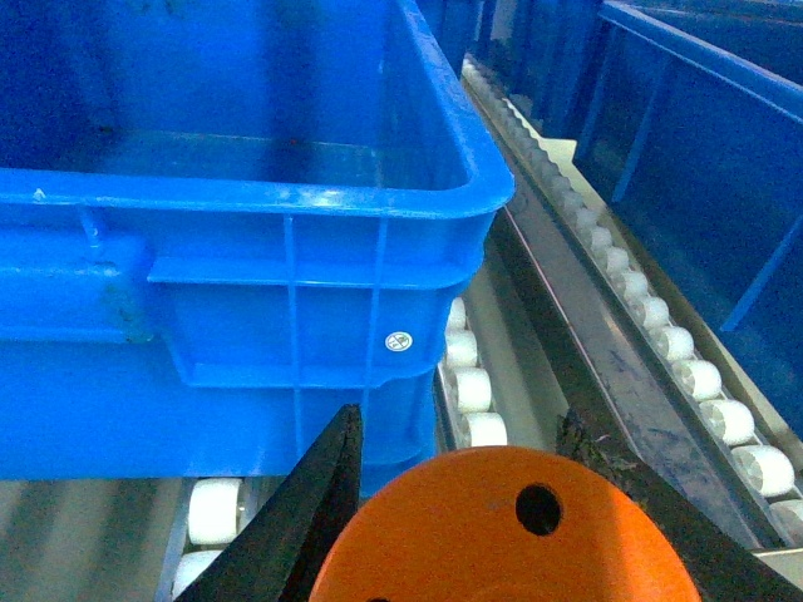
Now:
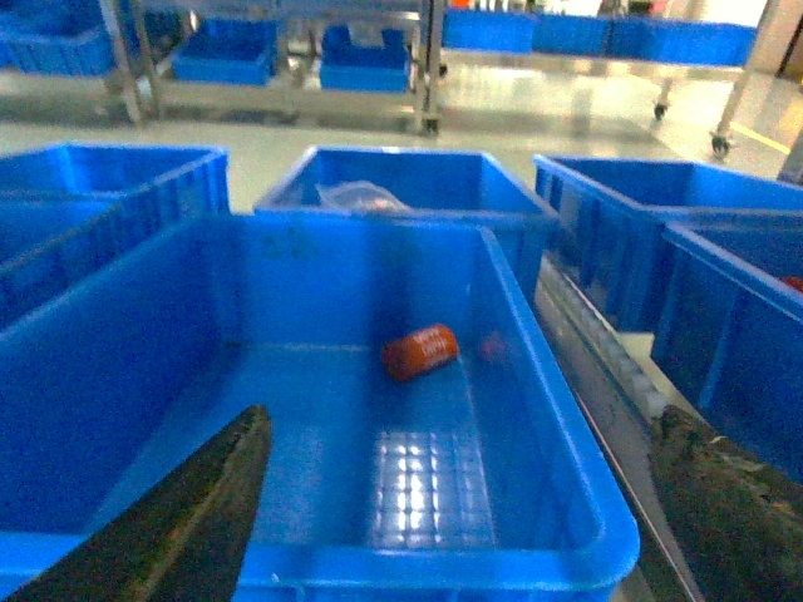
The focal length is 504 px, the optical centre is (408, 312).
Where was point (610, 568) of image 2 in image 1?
[475, 203]
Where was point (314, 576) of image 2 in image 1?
[99, 194]
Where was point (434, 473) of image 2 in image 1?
hidden
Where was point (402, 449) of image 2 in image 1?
hidden
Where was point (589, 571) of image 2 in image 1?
[450, 204]
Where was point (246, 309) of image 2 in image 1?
[117, 82]
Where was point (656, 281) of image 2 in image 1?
[587, 72]
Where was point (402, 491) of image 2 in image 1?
hidden
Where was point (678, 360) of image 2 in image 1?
[599, 156]
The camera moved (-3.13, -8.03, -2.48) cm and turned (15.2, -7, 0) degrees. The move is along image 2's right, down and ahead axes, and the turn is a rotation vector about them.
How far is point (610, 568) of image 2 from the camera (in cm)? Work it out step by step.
Match in image 1: (475, 203)
Lens distortion: small
With the camera's turn undone = (475, 203) rotated by (-15.2, 7, 0) degrees = (537, 338)
Parallax in y = 338 - 568 = -230 px
Pixels from centre = 338 - 312 = 26 px
Depth = (focal length * move down - pixels from centre * move ahead) / parallax = (504 * (-8.03) - 26 * (-2.48)) / (-230) = (-4047.12 - (-64.48)) / (-230) = -3982.64 / (-230) = 17.3 cm
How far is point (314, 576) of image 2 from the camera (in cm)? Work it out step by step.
Match in image 1: (99, 194)
Lens distortion: small
With the camera's turn undone = (99, 194) rotated by (-15.2, 7, 0) degrees = (185, 333)
Parallax in y = 333 - 576 = -243 px
Pixels from centre = 333 - 312 = 21 px
Depth = (focal length * move down - pixels from centre * move ahead) / parallax = (504 * (-8.03) - 21 * (-2.48)) / (-243) = (-4047.12 - (-52.08)) / (-243) = -3995.04 / (-243) = 16.4 cm
